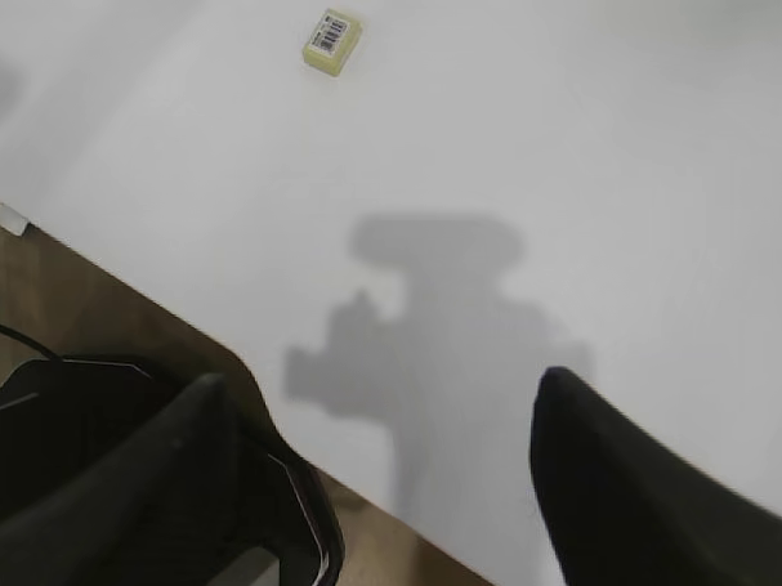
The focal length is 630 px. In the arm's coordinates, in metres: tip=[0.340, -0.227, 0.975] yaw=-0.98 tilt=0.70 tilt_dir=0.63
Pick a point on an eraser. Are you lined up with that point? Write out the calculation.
Eraser: at (330, 39)
Going straight down, the gripper lands at: (391, 445)
Gap right in the image ~ -0.032 m
Gap up in the image ~ 0.216 m
Image right, in the arm's axes = (cos(yaw), sin(yaw)) = (cos(-0.98), sin(-0.98)) = (0.557, -0.830)
Image up, in the arm's axes = (-sin(yaw), cos(yaw)) = (0.830, 0.557)
Move = gap right * image right + gap up * image up = -0.032 * (0.557, -0.830) + 0.216 * (0.830, 0.557) = (0.161, 0.147) m
Target = tip + move = (0.340, -0.227) + (0.161, 0.147) = (0.501, -0.080) m
Distance to move = sqrt(0.161**2 + 0.147**2) = 0.218 m
Lined up (within 0.02 m)? 0.218 >= 0.02, so no
